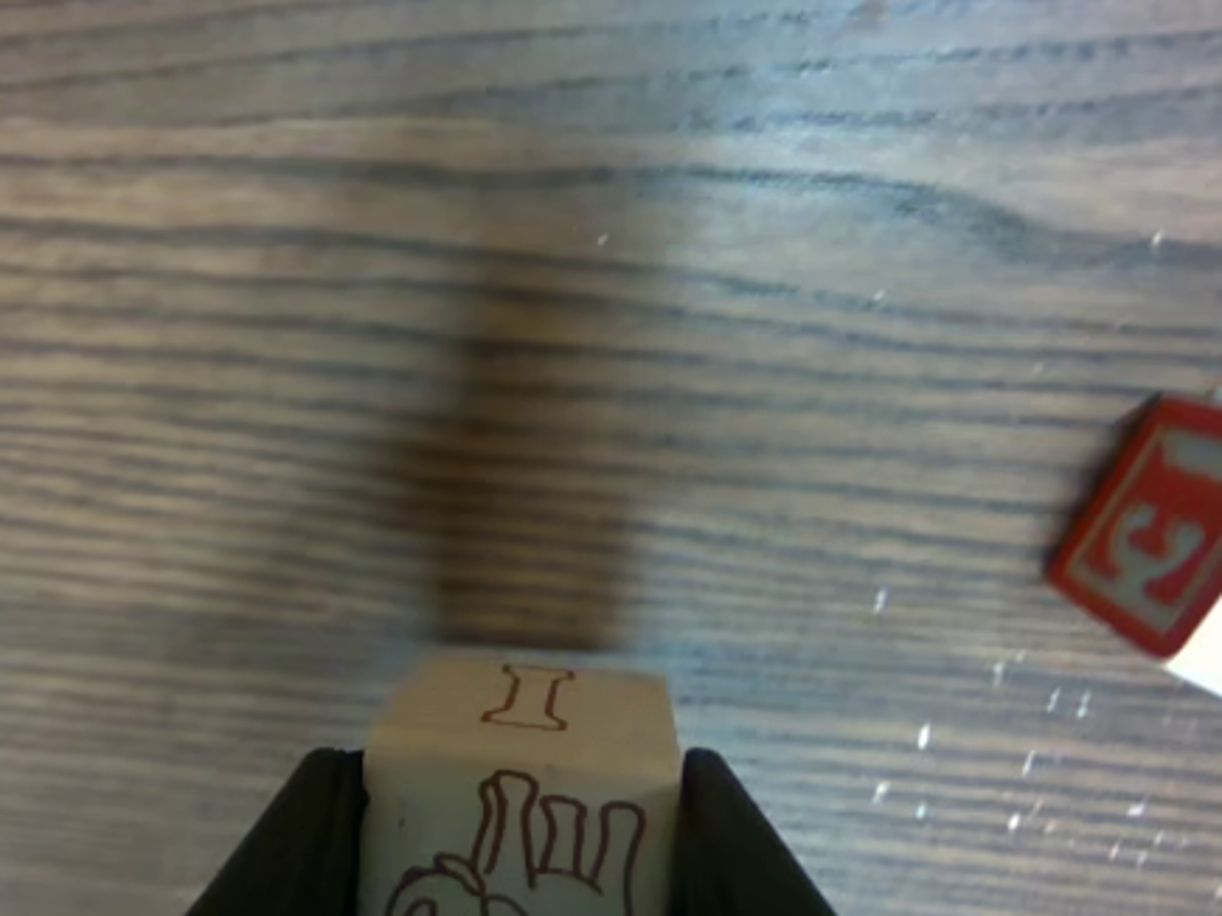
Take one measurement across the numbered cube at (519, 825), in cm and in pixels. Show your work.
Physical span ≈ 2.8 cm
Edges: (365, 817), (668, 834)
Span in the image = √((668 − 365)² + (834 − 817)²) = 303 px
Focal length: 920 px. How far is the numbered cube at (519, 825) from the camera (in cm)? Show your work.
Depth = focal length × physical span / span in the image = 920 × 2.8 / 303 = 8.5 cm
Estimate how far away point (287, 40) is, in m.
0.12
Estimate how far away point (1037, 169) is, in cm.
11.7
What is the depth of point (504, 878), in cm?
8.4
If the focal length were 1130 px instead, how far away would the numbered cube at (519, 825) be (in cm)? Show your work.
Depth = focal length × physical span / span in the image = 1130 × 2.8 / 303 = 10.4 cm
